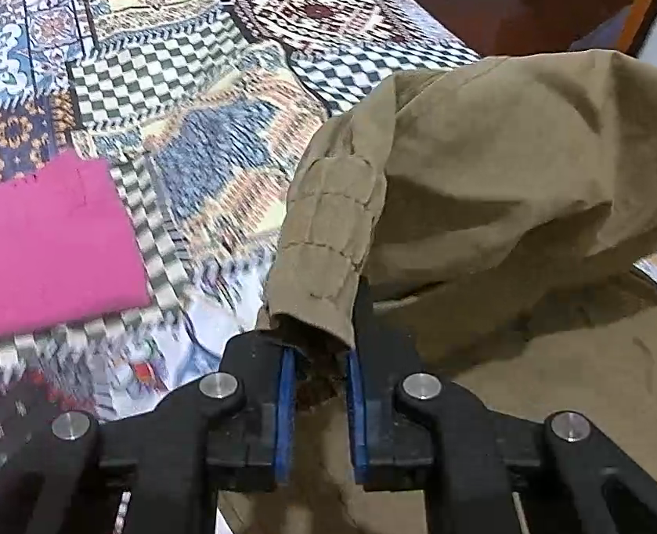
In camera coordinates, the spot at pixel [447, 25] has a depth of 1.706 meters.
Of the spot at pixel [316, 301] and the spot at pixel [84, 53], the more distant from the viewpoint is the spot at pixel [84, 53].
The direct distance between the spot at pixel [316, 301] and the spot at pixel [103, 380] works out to 0.245 meters.
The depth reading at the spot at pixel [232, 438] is 0.077 meters.
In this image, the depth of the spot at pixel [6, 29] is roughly 0.439 meters.
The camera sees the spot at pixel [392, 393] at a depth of 0.086 meters.
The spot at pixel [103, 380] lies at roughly 0.284 meters from the camera.
